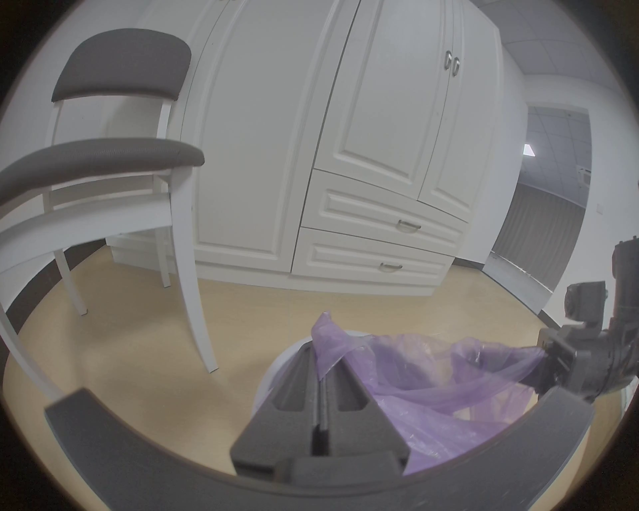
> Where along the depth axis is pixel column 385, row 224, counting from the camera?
About 590 mm.
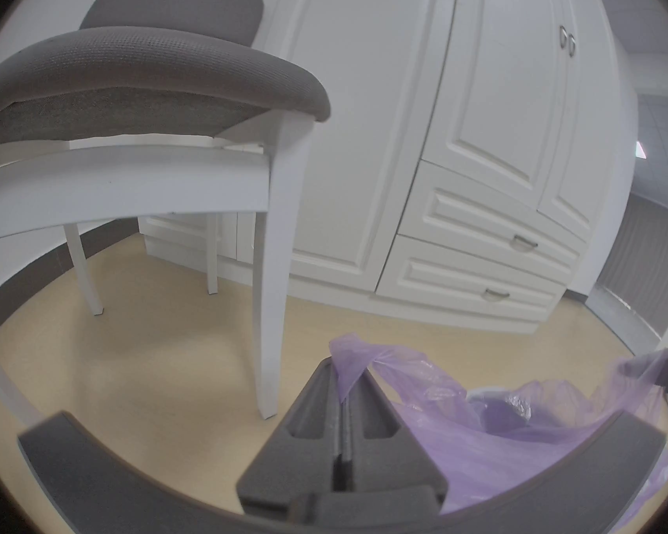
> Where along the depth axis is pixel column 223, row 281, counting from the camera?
About 578 mm.
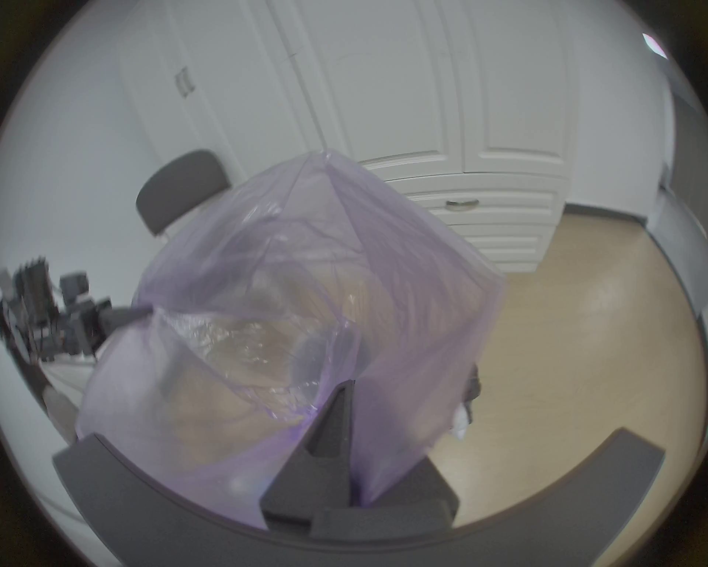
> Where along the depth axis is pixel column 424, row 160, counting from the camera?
About 479 mm.
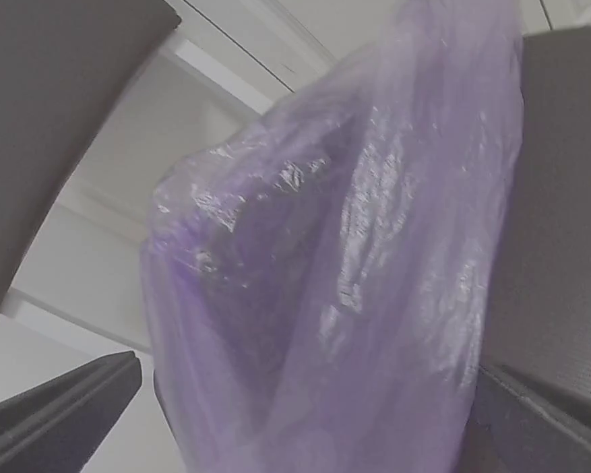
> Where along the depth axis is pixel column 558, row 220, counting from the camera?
About 132 mm.
